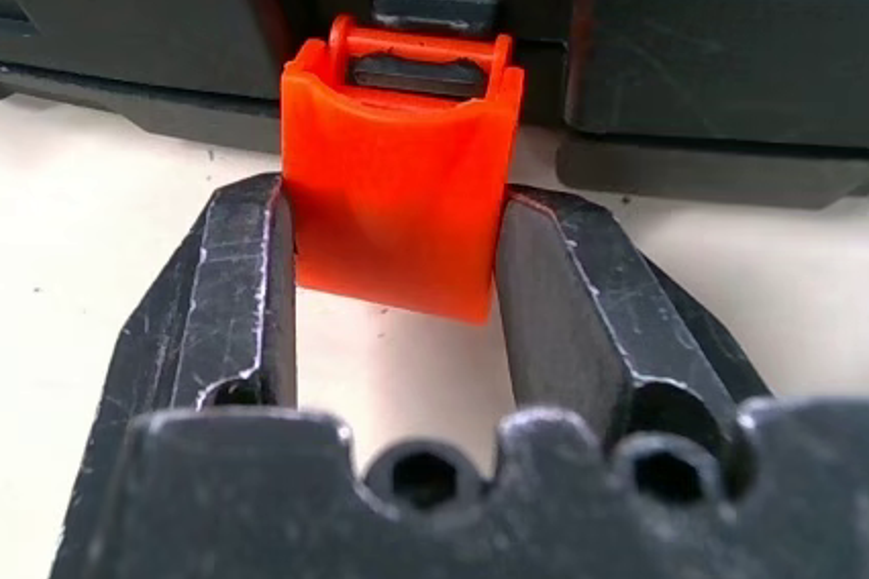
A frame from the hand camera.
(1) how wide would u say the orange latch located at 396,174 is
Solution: 0.028 meters
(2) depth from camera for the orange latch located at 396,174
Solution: 0.096 meters
